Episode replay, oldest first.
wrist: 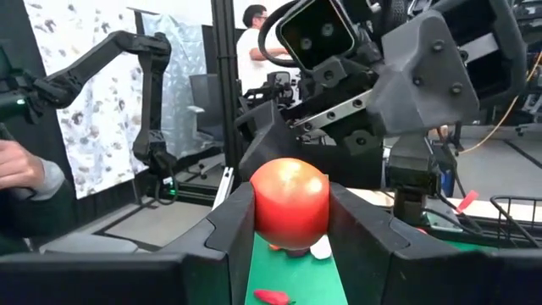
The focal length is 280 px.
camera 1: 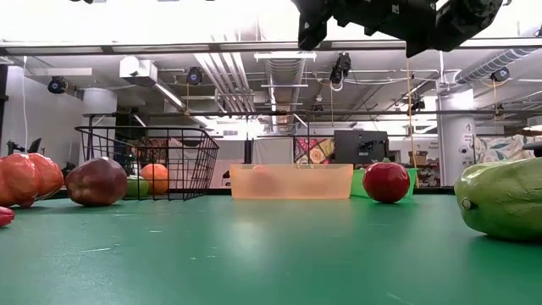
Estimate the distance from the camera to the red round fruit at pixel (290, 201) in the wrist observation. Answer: 9 centimetres.
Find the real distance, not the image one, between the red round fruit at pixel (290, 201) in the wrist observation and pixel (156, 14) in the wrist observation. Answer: 315 centimetres.
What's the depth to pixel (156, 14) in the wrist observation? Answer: 270 centimetres.
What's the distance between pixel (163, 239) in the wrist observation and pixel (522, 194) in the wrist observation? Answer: 288 centimetres.
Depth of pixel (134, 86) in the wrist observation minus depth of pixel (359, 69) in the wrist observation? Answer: 225 centimetres.
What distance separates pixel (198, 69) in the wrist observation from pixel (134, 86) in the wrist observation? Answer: 104 centimetres.
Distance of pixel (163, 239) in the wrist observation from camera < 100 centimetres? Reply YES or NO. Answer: NO.
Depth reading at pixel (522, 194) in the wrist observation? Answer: 223 centimetres.
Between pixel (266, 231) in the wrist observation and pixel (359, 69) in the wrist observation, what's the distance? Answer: 13 centimetres.
